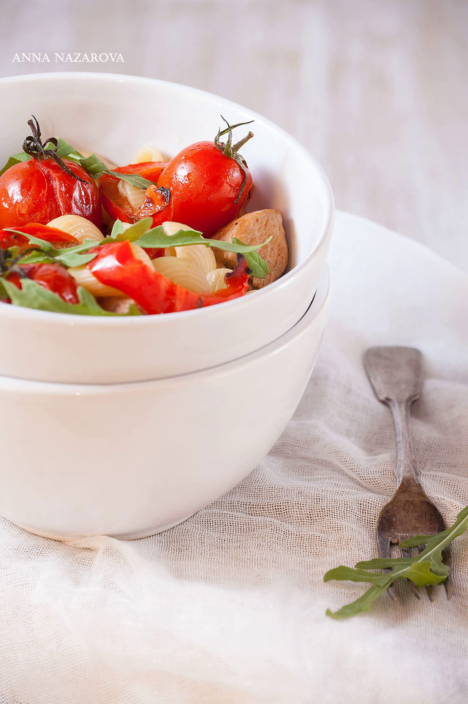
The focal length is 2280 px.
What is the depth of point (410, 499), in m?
0.831
